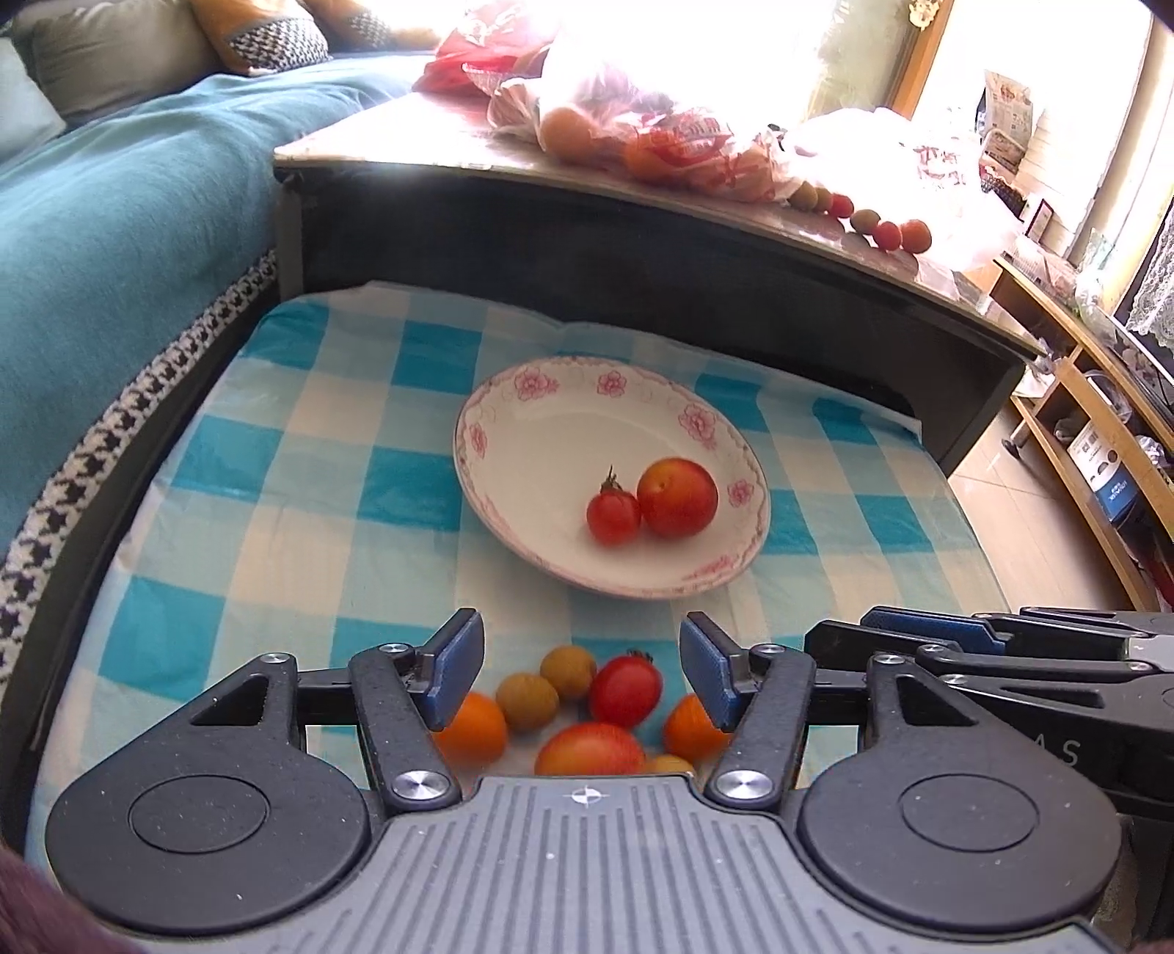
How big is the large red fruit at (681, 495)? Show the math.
True size: about 4.4 cm
Opposite edges: (639, 507), (716, 486)
Size in the image = sqrt((716 - 639)^2 + (507 - 486)^2) = 80 px
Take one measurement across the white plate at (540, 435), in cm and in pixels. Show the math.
True size: about 18.2 cm
Opposite edges: (454, 438), (769, 517)
Size in the image = sqrt((769 - 454)^2 + (517 - 438)^2) = 325 px
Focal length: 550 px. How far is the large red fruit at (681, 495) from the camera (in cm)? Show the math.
Distance from the camera = focal length * true size / size in the image = 550 * 4.4 / 80 = 30.2 cm
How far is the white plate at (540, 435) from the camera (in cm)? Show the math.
Distance from the camera = focal length * true size / size in the image = 550 * 18.2 / 325 = 30.8 cm
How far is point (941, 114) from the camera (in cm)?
152.7
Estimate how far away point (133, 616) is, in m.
0.188
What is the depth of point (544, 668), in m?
0.231
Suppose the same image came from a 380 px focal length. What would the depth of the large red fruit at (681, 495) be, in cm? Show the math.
Distance from the camera = focal length * true size / size in the image = 380 * 4.4 / 80 = 20.9 cm
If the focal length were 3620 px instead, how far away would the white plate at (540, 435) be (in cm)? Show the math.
Distance from the camera = focal length * true size / size in the image = 3620 * 18.2 / 325 = 202.7 cm
